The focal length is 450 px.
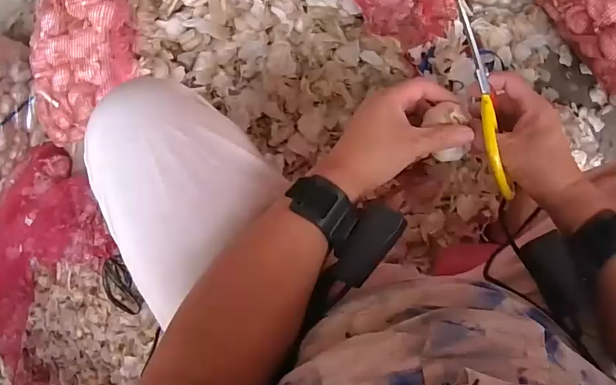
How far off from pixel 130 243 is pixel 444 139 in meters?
0.288

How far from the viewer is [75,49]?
58.9cm

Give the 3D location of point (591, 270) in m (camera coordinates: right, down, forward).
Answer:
(0.220, 0.055, 0.294)

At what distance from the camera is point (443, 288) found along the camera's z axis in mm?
327

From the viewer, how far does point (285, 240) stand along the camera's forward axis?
34.3 centimetres

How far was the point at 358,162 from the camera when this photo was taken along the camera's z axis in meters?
0.363

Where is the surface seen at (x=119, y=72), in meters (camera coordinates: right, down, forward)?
(-0.282, -0.183, 0.605)

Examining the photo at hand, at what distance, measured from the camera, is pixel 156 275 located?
0.366 meters

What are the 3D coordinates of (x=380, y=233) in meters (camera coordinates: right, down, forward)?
(0.058, 0.032, 0.354)

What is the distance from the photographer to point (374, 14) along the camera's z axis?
0.654m

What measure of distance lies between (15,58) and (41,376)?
69.5cm

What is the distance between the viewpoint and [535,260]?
326 millimetres

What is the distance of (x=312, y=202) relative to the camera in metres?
0.349

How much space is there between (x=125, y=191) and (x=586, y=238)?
379mm

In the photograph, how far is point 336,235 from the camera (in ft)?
1.181

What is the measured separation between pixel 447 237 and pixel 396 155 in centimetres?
28.5

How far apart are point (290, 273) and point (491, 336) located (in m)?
0.156

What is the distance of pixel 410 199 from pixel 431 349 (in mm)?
395
